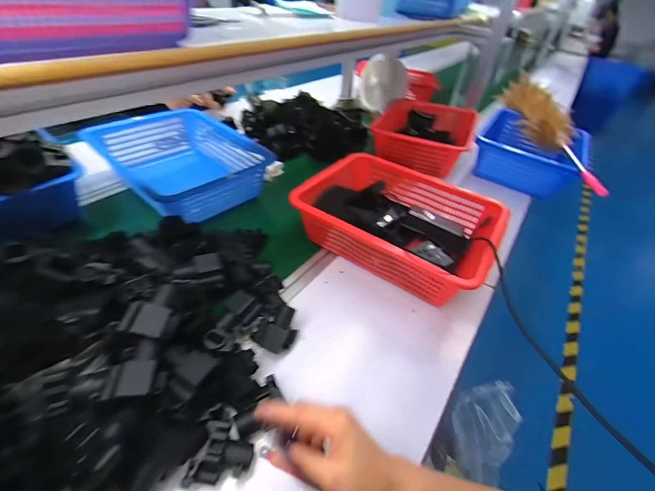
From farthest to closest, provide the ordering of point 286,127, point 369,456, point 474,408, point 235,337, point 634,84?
point 634,84
point 286,127
point 474,408
point 235,337
point 369,456

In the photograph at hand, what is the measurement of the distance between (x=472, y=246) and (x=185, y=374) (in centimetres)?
55.2

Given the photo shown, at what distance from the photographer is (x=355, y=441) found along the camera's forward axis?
0.929 feet

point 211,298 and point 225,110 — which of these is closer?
point 211,298

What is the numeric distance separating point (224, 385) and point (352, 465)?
19.8 centimetres

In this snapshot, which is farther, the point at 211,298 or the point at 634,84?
the point at 634,84

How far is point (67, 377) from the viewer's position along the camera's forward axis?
1.051ft

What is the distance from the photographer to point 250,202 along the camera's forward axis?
2.701ft

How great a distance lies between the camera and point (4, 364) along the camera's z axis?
311 millimetres

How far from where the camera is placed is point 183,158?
34.08 inches

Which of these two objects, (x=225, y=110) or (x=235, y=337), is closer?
(x=235, y=337)

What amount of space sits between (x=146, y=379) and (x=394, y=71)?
1.222m

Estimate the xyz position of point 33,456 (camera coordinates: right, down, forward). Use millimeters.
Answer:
(-283, 204, 301)

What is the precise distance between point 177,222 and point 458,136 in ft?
3.017

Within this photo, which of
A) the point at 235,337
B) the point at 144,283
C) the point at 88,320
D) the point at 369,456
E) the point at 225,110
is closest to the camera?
the point at 369,456

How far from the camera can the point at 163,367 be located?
37.7cm

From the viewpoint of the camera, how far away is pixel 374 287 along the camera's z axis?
591mm

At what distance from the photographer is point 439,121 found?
1147 mm

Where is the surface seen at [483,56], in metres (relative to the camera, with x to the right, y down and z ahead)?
(0.481, -0.583, 0.961)

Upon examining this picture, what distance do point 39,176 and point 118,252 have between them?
0.244 metres

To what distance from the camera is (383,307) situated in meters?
0.591

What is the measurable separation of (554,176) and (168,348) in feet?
3.120

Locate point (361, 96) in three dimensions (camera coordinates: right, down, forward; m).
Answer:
(0.144, -0.624, 1.307)
